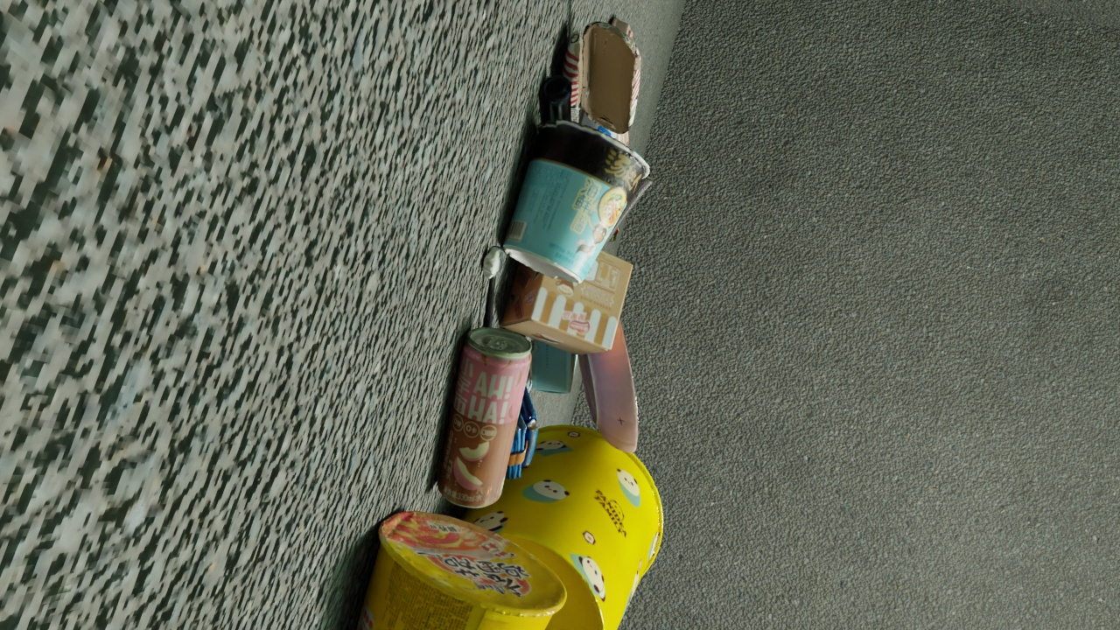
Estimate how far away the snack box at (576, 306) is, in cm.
81.3
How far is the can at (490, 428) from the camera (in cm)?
67.9
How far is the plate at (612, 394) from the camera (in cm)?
91.0
